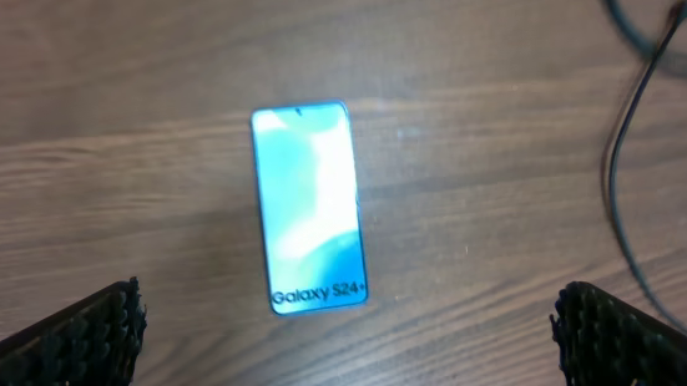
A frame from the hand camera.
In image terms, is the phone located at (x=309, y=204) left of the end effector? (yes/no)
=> yes
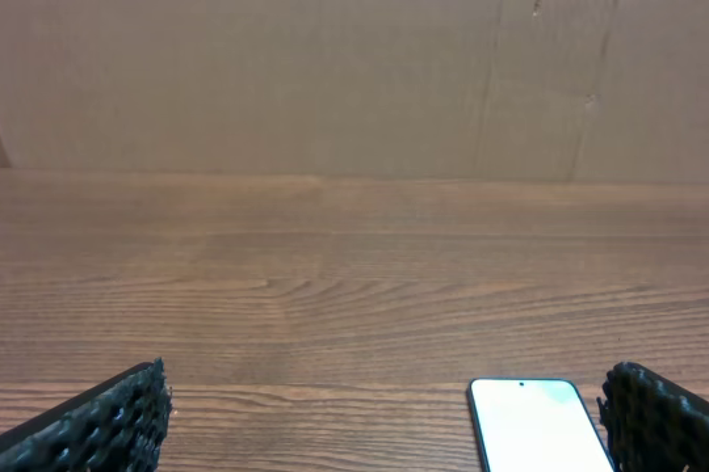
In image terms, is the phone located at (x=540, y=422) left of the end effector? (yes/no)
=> no
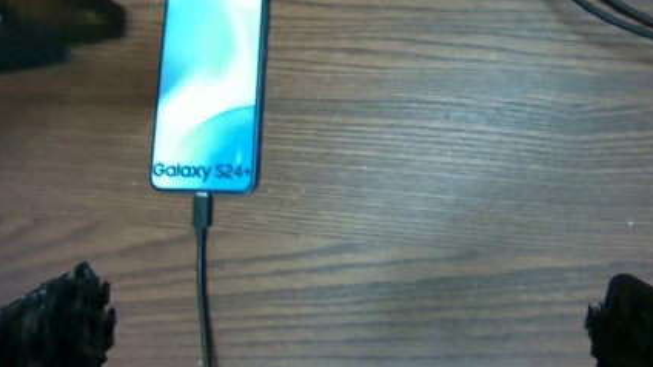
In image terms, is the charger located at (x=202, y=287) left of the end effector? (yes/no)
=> yes
